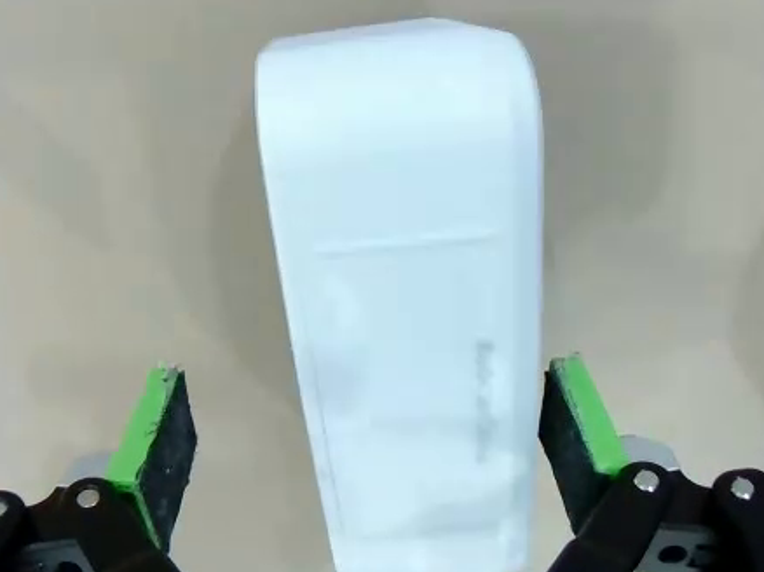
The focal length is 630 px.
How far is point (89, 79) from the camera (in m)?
0.160
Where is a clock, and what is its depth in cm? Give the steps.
Position in the image: (405, 306)
Endpoints: (287, 316), (541, 296)
Apparent span = √((541 − 287)² + (316 − 296)²) = 255 px
Real span ≈ 4.7 cm
Distance from the camera = focal length × real span ÷ apparent span = 630 × 4.7 ÷ 255 = 11.6 cm
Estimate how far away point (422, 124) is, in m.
0.101
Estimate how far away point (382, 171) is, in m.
0.103
